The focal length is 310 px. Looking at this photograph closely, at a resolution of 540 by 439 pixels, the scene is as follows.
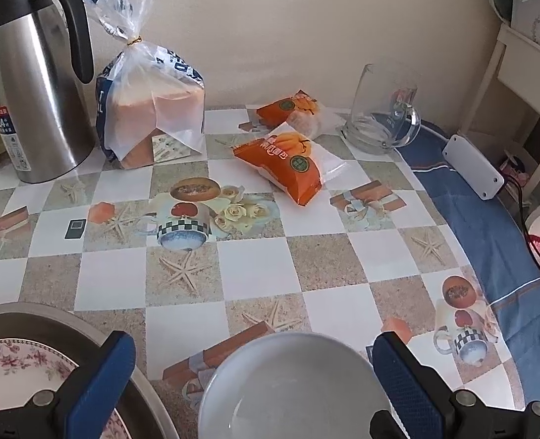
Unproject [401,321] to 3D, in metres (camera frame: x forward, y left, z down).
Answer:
(0.247, -0.120, 0.089)

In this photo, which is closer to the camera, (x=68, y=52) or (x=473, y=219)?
(x=68, y=52)

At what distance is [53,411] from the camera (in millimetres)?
53

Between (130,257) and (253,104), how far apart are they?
314 millimetres

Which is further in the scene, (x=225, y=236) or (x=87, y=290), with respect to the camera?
(x=225, y=236)

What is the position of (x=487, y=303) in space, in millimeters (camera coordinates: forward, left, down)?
(271, -249, 87)

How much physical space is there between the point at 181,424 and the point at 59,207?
0.854 ft

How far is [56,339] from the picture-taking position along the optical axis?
145 mm

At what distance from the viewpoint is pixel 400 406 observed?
81 millimetres

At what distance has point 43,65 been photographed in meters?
0.232

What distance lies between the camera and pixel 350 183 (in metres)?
0.362

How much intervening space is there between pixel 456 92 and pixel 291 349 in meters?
0.621

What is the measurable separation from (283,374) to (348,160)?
0.300 meters

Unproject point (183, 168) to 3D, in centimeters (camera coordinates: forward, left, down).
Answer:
(34.3, 10.1, -6.0)

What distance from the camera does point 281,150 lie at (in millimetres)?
323

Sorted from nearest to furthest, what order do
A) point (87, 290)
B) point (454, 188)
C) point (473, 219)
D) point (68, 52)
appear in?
point (87, 290), point (68, 52), point (473, 219), point (454, 188)

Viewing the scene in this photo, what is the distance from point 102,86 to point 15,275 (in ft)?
0.702

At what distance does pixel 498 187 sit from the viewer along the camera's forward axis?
0.383m

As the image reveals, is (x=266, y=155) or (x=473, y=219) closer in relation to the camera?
(x=266, y=155)

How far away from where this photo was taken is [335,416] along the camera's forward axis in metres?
0.163

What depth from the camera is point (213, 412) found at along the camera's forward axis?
0.488 feet

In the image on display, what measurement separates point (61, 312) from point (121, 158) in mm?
198

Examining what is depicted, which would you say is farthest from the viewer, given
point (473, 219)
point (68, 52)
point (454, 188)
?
point (454, 188)
